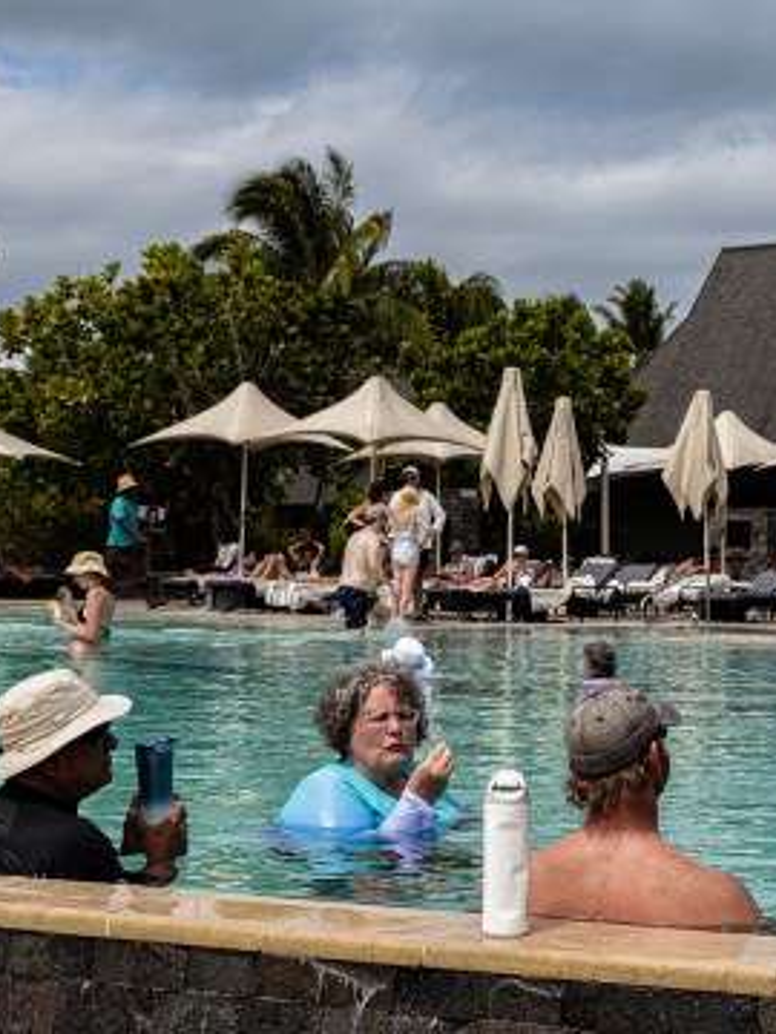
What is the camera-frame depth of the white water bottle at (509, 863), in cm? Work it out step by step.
Opposite edges: (508, 769), (504, 938)
Actual size parallel to the image plane ≈ 35.3 cm
Size in pixels = √((508 − 504)² + (938 − 769)²) = 169 px
Focal length ≈ 2060 px
Depth = focal length × actual size / size in pixels = 2060 × 35.3 / 169 = 430.3 cm
